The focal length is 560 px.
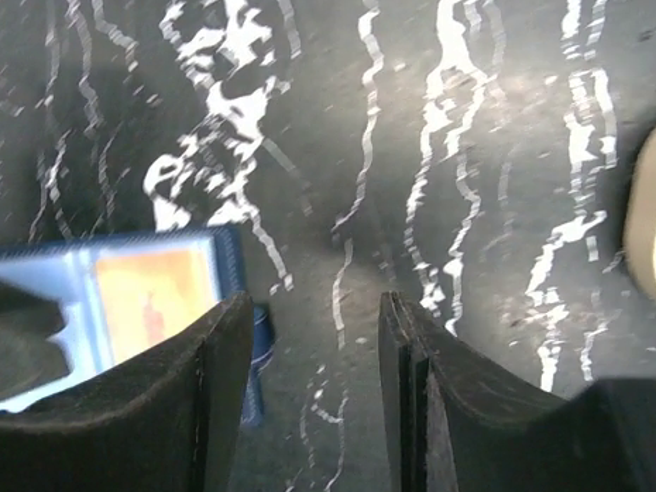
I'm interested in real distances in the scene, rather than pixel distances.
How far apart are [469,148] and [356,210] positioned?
0.195 ft

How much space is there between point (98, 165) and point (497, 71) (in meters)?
0.197

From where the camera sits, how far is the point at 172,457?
0.259 feet

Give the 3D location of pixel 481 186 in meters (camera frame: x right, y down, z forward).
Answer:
(0.071, -0.027, 0.253)

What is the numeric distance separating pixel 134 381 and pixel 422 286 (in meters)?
0.195

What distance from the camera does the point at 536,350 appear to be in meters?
0.262

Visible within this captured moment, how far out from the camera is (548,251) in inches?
9.98

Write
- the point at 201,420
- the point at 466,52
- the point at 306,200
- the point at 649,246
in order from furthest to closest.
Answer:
the point at 306,200
the point at 466,52
the point at 649,246
the point at 201,420

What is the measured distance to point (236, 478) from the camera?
29.6 cm

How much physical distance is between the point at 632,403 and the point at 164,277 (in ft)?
0.838

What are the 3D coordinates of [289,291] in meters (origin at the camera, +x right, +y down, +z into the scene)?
(-0.019, 0.022, 0.275)

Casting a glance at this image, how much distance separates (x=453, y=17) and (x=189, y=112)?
0.427ft

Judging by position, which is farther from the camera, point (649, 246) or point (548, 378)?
point (548, 378)

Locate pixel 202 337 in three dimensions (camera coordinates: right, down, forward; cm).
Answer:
(-2.4, 1.7, 10.6)

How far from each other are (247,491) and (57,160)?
0.198m

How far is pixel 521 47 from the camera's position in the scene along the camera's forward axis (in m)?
0.241

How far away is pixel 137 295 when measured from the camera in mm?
275

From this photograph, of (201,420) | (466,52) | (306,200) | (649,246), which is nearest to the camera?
(201,420)

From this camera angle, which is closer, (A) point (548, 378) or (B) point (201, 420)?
(B) point (201, 420)

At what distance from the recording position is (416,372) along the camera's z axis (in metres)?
0.098

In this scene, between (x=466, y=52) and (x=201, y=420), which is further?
(x=466, y=52)

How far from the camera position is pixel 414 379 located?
10.0 centimetres

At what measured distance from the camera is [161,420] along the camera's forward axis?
0.242ft
